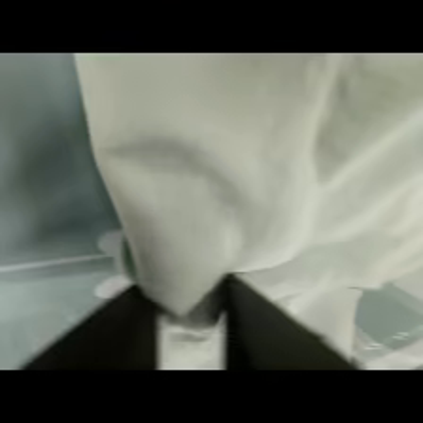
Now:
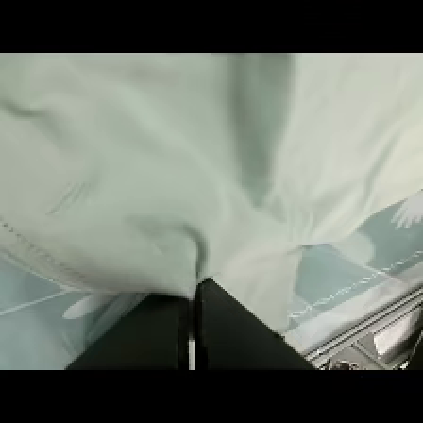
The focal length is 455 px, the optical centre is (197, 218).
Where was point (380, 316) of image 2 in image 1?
out of view
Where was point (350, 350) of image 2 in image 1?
out of view
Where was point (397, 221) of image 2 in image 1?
out of view
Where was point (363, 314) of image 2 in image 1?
out of view
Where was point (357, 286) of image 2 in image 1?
out of view
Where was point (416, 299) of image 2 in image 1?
out of view
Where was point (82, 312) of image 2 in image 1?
[111, 290]
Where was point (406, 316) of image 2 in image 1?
out of view
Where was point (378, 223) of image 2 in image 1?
out of view
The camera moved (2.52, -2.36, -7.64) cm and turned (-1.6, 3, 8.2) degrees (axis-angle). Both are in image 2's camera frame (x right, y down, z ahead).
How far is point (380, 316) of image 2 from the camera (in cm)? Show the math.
Same point in image 1: out of view, so can't triangulate
Estimated depth ≈ 53.1 cm
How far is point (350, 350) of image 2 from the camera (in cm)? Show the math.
Same point in image 1: out of view, so can't triangulate
Estimated depth ≈ 49.5 cm
